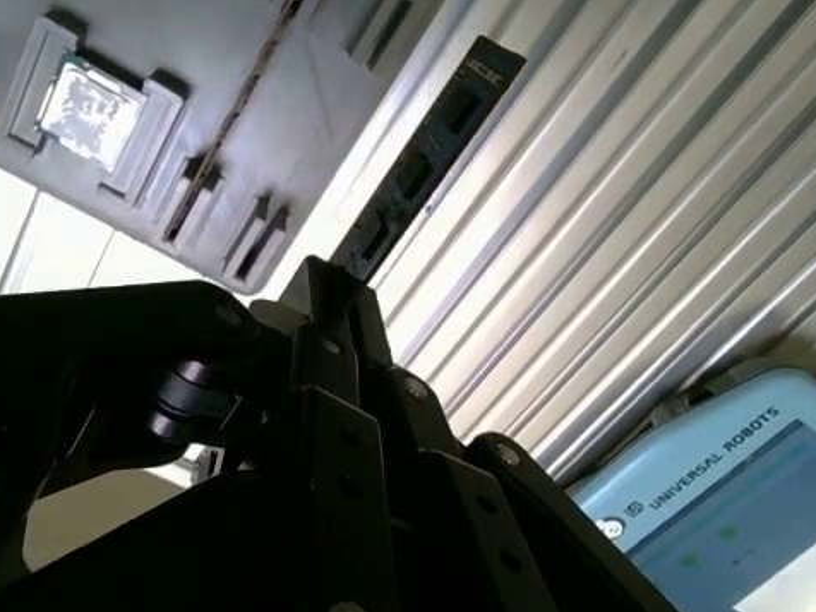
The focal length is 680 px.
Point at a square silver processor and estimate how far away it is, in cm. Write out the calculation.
Location: (90, 112)
Endpoints: (49, 90), (128, 135)
Size in pixels = sqrt((128 - 49)^2 + (135 - 90)^2) = 91 px
Physical size: about 3.6 cm
Depth = focal length * physical size / size in pixels = 680 * 3.6 / 91 = 26.9 cm
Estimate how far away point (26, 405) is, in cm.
7.6
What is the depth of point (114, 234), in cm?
32.9
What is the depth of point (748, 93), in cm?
29.3
